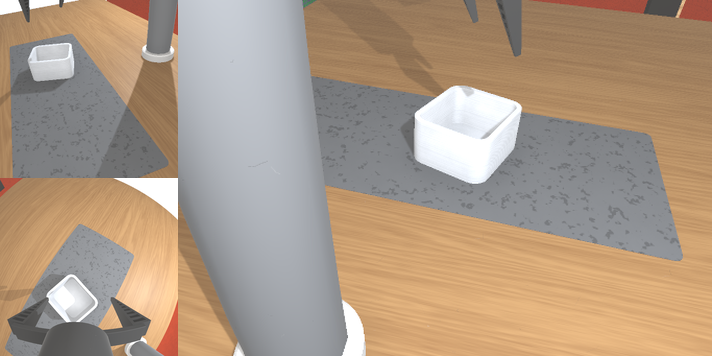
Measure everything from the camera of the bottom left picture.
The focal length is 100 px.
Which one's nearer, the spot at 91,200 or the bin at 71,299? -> The bin at 71,299
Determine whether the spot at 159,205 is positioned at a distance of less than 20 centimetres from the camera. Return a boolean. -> False
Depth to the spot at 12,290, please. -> 28.6 centimetres
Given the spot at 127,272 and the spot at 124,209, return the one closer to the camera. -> The spot at 127,272
